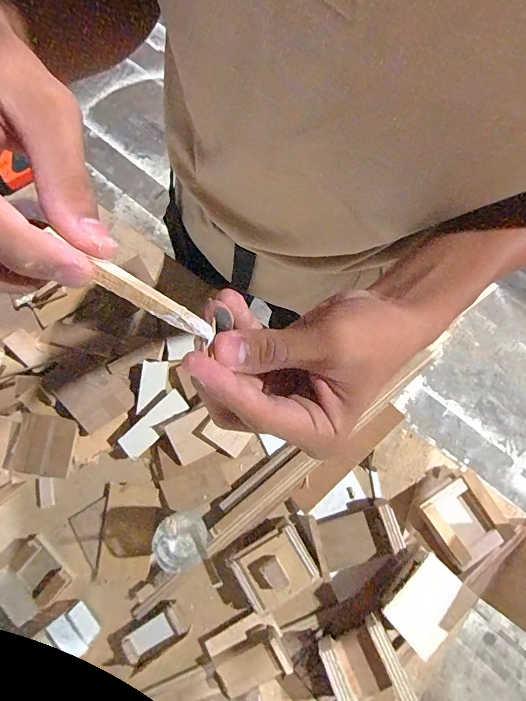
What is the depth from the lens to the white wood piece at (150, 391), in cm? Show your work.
Edges: (147, 360), (138, 415)
Real size across the line of sight ~ 8.4 cm
Size in pixels = sqrt((147 - 138)**2 + (415 - 360)**2) = 56 px
Focal length ~ 380 px
Depth = focal length * real size / size in pixels = 380 * 8.4 / 56 = 57.0 cm
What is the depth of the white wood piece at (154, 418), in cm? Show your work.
Edges: (124, 453), (182, 397)
Real size across the line of sight ~ 11.8 cm
Size in pixels = sqrt((182 - 124)**2 + (453 - 397)**2) = 81 px
Depth = focal length * real size / size in pixels = 380 * 11.8 / 81 = 55.4 cm
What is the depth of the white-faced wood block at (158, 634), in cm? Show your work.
Edges: (124, 657), (178, 618)
Real size across the line of sight ~ 8.8 cm
Size in pixels = sqrt((178 - 124)**2 + (657 - 618)**2) = 67 px
Depth = focal length * real size / size in pixels = 380 * 8.8 / 67 = 49.9 cm
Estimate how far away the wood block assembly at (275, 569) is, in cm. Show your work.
Edges: (242, 589), (307, 549)
Real size across the line of sight ~ 10.3 cm
Size in pixels = sqrt((307 - 242)**2 + (589 - 549)**2) = 76 px
Depth = focal length * real size / size in pixels = 380 * 10.3 / 76 = 51.5 cm
